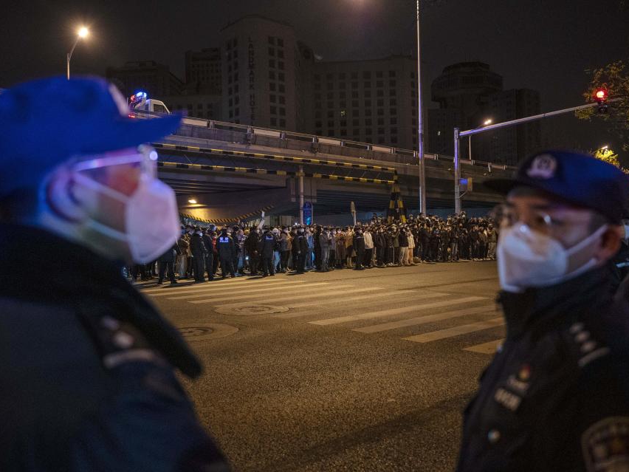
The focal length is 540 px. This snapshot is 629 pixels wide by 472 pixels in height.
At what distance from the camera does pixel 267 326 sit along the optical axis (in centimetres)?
900

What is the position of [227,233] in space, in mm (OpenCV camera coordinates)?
(-3167, -80, 19795)

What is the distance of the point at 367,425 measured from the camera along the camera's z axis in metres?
4.50

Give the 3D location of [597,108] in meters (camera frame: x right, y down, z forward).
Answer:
(9.62, -4.34, 18.64)

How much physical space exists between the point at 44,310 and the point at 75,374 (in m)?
0.16

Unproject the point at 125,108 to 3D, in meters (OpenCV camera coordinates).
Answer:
(-0.52, -0.35, 1.49)

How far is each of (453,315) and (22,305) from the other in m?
9.56

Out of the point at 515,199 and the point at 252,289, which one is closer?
the point at 515,199

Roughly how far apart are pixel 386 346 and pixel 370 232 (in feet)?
56.4

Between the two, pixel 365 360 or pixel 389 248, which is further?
pixel 389 248

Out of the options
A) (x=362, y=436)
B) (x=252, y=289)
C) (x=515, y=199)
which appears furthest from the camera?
(x=252, y=289)

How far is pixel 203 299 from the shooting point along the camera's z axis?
1293cm

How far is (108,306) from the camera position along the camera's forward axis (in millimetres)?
1210

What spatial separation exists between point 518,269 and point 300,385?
4.18 m

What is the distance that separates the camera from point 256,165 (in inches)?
1430

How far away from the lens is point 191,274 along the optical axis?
812 inches

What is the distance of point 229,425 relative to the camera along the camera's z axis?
4536 mm

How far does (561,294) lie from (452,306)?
32.8ft

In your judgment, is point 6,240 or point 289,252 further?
point 289,252

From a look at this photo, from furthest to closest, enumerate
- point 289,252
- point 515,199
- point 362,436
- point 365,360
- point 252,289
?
point 289,252, point 252,289, point 365,360, point 362,436, point 515,199

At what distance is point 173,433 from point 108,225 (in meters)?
0.58

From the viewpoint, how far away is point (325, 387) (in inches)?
218

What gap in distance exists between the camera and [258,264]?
21.0m
